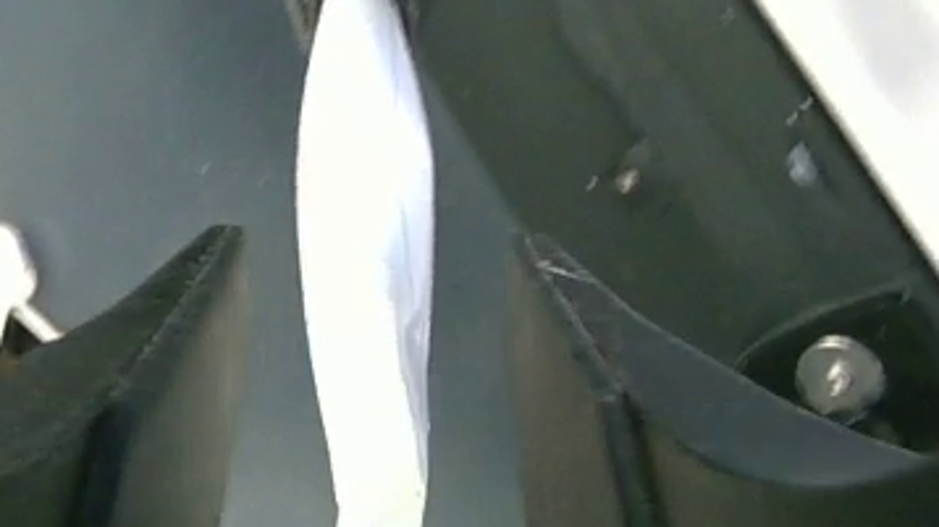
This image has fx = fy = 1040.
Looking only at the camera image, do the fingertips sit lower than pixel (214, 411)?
No

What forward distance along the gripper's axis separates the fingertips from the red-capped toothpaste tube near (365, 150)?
3.2 cm

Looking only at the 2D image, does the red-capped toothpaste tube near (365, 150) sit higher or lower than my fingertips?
Higher

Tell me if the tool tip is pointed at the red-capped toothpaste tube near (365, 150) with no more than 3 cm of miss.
Yes

